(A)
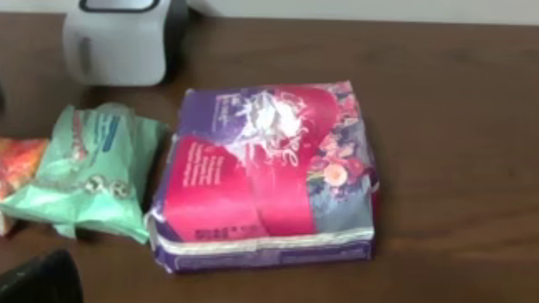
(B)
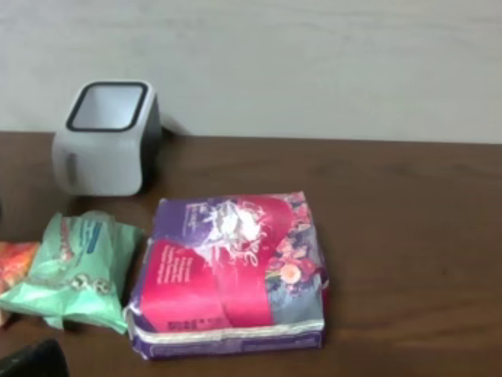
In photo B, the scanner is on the left.
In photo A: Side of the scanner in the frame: left.
